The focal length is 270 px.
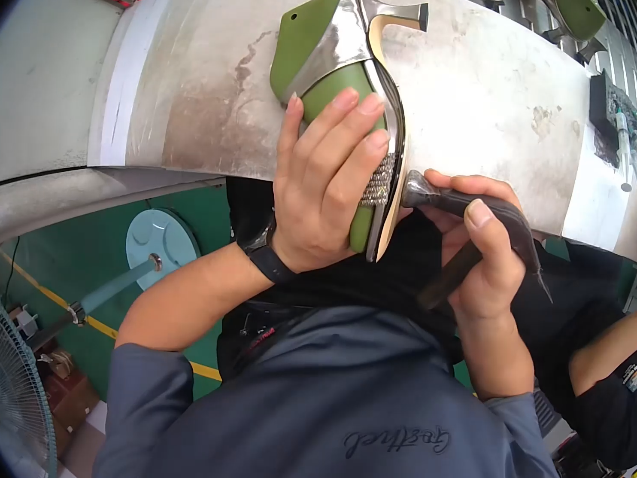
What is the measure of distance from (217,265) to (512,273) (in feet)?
0.840

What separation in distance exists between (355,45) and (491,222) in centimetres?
16.4

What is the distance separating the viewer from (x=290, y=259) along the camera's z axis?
0.791ft

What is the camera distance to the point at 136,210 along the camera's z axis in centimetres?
102.1

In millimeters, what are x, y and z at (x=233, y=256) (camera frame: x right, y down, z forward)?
(-83, 17, 251)

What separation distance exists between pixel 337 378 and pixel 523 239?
200mm

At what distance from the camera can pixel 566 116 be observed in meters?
0.182

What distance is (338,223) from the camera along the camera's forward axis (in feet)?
0.571

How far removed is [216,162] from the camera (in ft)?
0.790

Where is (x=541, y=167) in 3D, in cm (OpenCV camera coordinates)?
(24.4, -8.1, 20.8)

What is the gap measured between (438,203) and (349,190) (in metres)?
0.073

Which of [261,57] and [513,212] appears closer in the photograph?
[513,212]

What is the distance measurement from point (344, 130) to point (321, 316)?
23.5 centimetres

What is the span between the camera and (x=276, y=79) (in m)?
0.195

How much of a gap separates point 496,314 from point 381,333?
145mm

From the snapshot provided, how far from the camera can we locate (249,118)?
0.744 ft

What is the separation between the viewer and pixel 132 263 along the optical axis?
41.45 inches

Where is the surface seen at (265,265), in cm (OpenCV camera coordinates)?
(-5.0, 2.5, 24.6)

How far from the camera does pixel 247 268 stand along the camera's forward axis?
246 mm
